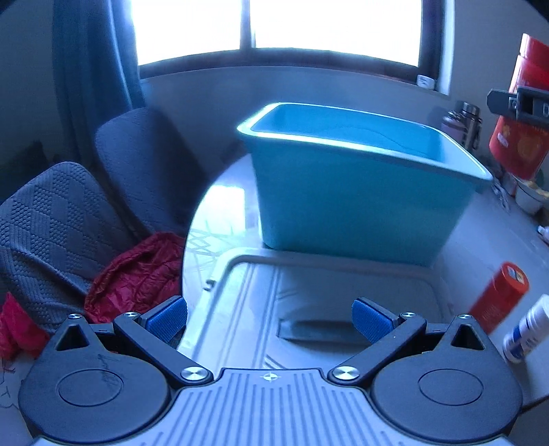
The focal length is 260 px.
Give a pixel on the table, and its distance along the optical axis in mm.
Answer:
(487, 240), 394 mm

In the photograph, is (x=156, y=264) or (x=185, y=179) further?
(x=185, y=179)

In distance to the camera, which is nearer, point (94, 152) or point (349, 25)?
point (94, 152)

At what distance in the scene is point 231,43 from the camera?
0.795 meters

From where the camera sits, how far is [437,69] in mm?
635

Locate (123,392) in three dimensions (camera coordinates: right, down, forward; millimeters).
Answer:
(-36, 38, 47)

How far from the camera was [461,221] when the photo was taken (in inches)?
17.51

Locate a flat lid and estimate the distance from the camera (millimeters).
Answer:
(274, 292), 302 millimeters

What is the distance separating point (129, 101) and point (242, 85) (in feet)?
1.430

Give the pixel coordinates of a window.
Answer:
(274,27)

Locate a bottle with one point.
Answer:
(525, 329)

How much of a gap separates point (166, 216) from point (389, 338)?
81.2cm

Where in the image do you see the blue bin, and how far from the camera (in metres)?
(360, 205), 0.284 metres

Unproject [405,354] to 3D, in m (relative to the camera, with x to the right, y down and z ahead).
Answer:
(0.047, 0.041, 0.073)

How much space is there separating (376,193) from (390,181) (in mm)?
23

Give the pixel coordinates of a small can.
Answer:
[497, 294]

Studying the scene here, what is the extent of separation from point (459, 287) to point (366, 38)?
0.920 metres

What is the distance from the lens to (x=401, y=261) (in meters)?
0.327

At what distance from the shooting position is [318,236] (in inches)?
13.10

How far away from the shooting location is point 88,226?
22.14 inches

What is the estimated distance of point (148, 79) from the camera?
0.801 metres

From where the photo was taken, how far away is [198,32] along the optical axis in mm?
773

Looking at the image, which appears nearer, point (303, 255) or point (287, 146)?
point (287, 146)
